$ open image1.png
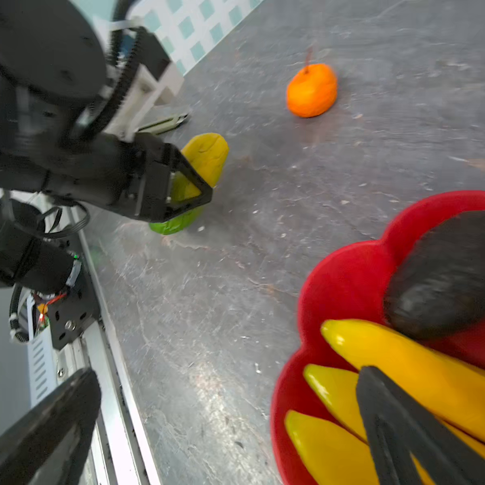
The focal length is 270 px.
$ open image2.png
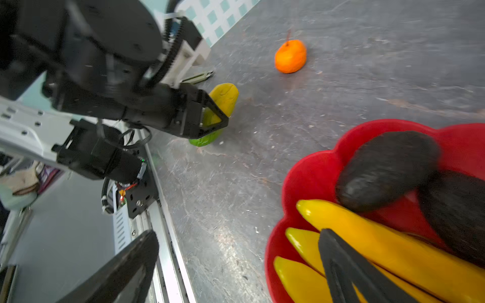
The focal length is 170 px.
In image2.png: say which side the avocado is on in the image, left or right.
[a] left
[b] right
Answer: [b]
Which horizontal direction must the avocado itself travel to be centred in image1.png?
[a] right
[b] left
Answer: [b]
